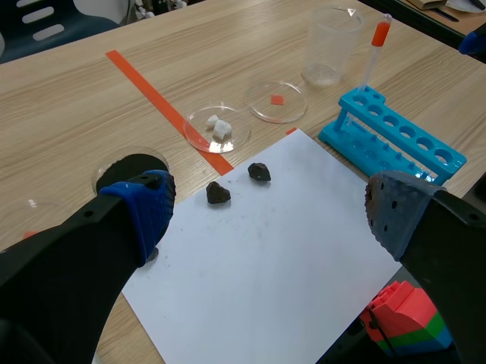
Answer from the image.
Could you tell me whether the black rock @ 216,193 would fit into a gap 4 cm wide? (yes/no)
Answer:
yes
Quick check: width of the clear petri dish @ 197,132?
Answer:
~9.2 cm
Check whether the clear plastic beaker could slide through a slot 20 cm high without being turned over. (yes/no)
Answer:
yes
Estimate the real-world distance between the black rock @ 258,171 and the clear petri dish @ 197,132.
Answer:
~11.4 cm
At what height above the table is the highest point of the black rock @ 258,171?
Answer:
~2.1 cm
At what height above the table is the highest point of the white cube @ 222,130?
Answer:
~1.7 cm
